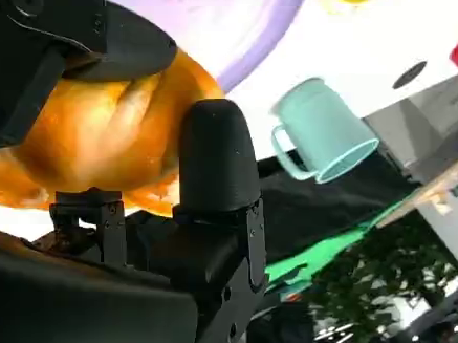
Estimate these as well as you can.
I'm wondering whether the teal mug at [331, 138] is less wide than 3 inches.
no

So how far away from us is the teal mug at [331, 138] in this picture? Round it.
42 centimetres

